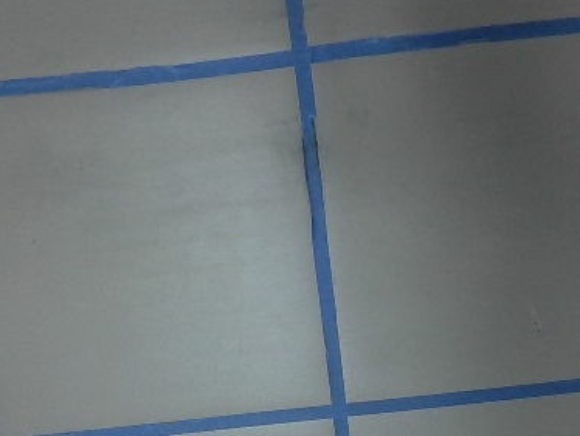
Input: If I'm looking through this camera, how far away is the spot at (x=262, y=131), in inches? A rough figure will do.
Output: 18 in
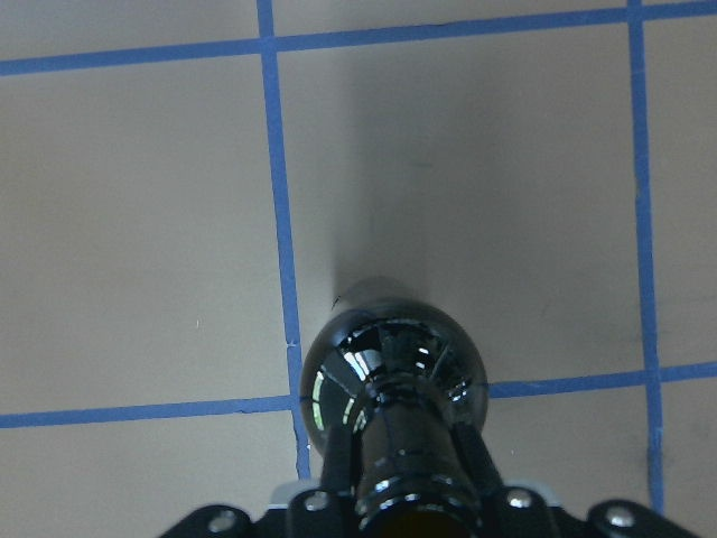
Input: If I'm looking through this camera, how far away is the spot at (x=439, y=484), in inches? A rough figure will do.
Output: 4 in
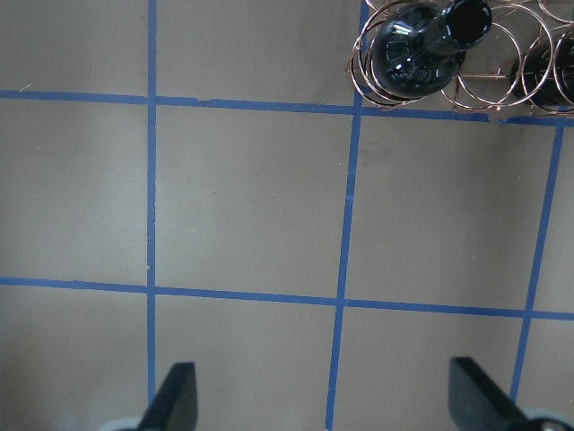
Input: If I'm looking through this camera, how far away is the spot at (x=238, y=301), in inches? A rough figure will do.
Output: 21 in
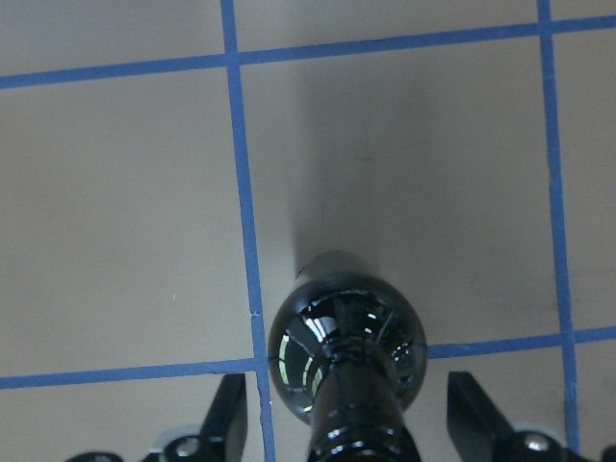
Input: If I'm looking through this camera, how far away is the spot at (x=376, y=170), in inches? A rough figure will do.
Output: 14 in
